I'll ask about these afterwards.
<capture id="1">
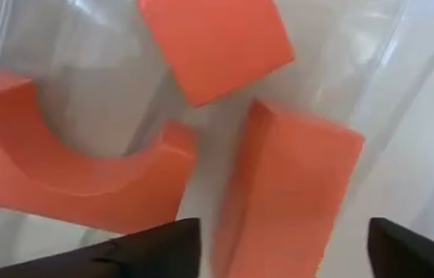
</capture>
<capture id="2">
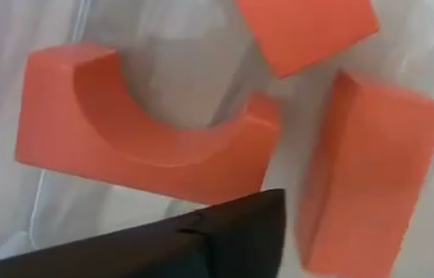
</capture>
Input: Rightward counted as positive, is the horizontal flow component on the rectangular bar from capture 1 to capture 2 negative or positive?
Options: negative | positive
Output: positive
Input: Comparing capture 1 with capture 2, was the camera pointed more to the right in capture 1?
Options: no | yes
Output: yes
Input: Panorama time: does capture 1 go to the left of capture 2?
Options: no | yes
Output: no
